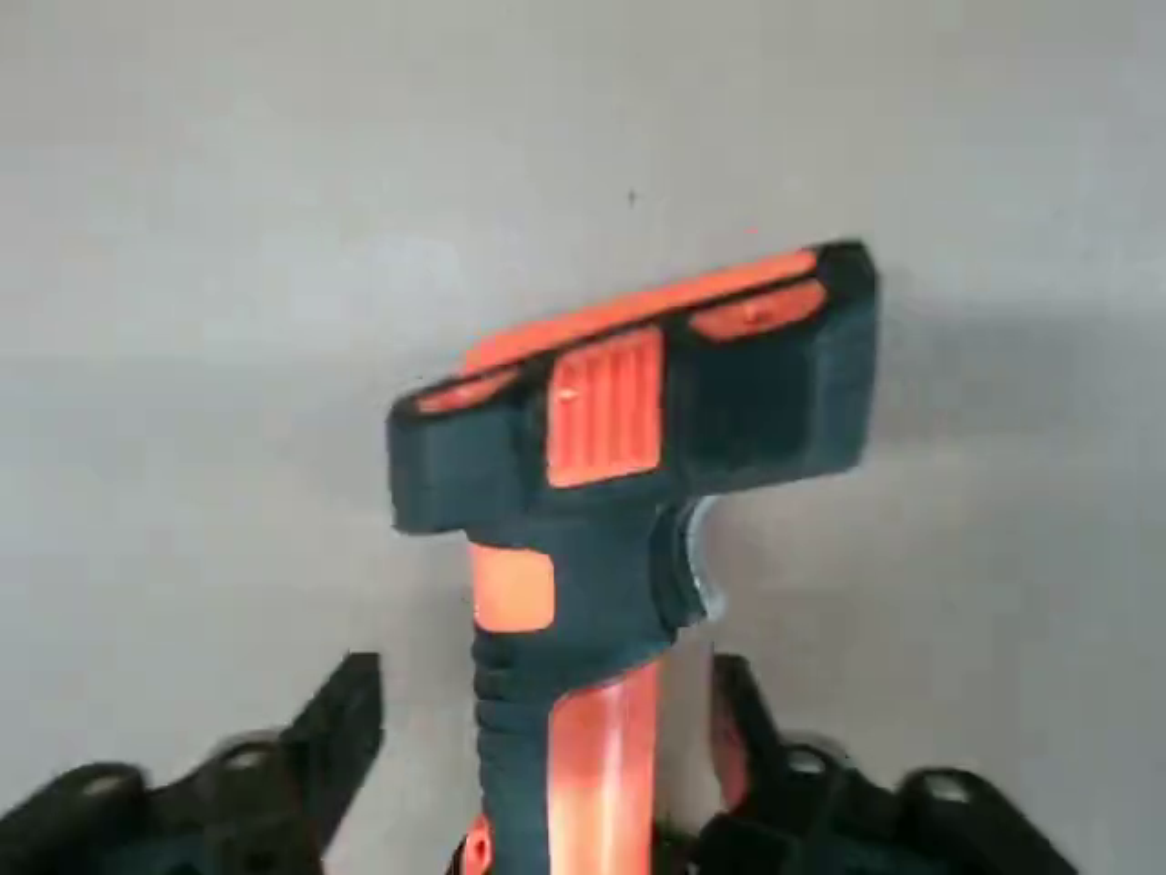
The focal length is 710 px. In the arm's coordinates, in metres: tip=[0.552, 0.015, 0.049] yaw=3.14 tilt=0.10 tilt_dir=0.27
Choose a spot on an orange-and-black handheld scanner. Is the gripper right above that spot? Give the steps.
Orange-and-black handheld scanner: at (629, 411)
Spot straight below the gripper: (549, 674)
Offset right in the picture ~ 0.018 m
Offset up in the picture ~ 0.061 m
Picture right, in the arm's axes = (cos(yaw), sin(yaw)) = (cos(3.14), sin(3.14)) = (-1.000, 0.002)
Picture up, in the arm's axes = (-sin(yaw), cos(yaw)) = (-0.002, -1.000)
Move = offset right * picture right + offset up * picture up = 0.018 * (-1.000, 0.002) + 0.061 * (-0.002, -1.000) = (-0.018, -0.061) m
New position = tip + move = (0.552, 0.015) + (-0.018, -0.061) = (0.534, -0.046) m
Distance to move = sqrt((-0.018)**2 + (-0.061)**2) = 0.064 m
Lined up (within 0.02 m)? 0.064 >= 0.02, so no
